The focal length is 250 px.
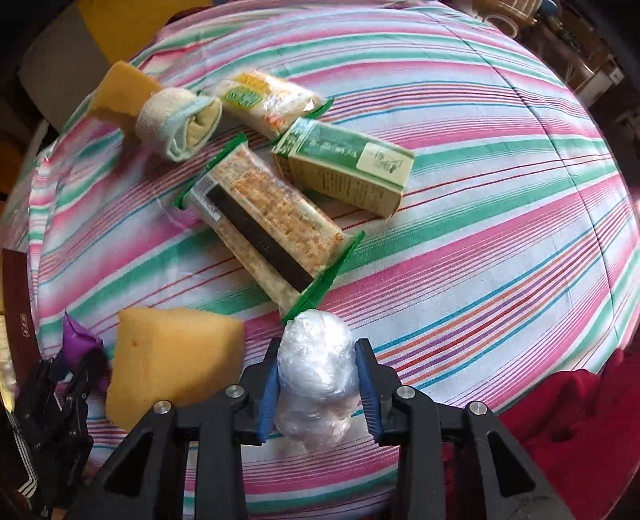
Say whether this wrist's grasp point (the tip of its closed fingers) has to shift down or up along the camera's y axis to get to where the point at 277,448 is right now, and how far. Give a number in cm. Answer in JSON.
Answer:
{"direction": "down", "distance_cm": 6.6}

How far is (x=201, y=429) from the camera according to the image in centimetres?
5.5

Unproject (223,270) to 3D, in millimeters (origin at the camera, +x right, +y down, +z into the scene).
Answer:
(-57, -5, 140)

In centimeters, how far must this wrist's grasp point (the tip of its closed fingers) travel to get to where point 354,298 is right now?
3.2

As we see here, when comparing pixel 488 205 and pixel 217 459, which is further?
pixel 488 205

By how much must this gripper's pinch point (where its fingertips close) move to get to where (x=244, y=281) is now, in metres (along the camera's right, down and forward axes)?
(-0.044, -0.035, 0.009)

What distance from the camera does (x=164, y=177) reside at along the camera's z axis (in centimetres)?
15.3

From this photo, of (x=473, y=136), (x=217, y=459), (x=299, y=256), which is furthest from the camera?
(x=473, y=136)

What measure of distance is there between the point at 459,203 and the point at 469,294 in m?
0.059

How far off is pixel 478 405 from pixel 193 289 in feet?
0.510

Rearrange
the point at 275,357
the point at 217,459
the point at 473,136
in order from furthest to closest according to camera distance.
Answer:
the point at 473,136, the point at 275,357, the point at 217,459

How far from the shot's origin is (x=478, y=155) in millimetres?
139

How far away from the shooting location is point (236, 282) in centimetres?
13.9

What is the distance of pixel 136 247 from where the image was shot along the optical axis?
0.146m

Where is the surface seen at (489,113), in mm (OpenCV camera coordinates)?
(154, -150, 144)

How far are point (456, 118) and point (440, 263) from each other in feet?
0.419

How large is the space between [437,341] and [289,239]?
0.100m

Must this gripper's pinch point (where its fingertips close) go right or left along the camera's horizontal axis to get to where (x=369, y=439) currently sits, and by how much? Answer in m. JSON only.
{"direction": "right", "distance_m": 0.028}

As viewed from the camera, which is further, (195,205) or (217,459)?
(195,205)

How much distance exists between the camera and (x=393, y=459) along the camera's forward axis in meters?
0.118

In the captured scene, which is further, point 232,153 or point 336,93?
point 336,93

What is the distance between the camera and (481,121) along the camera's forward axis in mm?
143

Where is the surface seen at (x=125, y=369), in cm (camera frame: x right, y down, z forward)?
(-7.6, 3.5, 7.0)

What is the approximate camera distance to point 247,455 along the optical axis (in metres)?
0.123

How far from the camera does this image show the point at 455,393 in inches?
4.73

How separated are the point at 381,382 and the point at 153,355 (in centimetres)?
8.6

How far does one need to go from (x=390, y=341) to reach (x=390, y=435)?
0.229 ft
